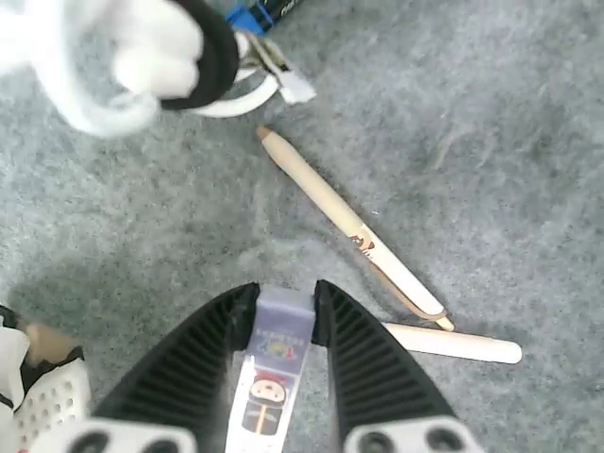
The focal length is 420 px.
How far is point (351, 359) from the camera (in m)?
0.100
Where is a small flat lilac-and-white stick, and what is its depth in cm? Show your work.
Position in the image: (269, 377)
Edges: (241, 367), (299, 380)
Span in pixels = sqrt((299 - 241)^2 + (380 - 367)^2) = 59 px
True span ≈ 1.7 cm
Distance from the camera = focal length * true span / span in pixels = 420 * 1.7 / 59 = 12.1 cm
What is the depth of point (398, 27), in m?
0.189
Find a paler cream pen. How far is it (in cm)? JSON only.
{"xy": [452, 343], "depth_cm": 22.6}
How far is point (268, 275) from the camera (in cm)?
22.8
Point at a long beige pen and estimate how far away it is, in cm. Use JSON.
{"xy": [340, 217], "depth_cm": 21.2}
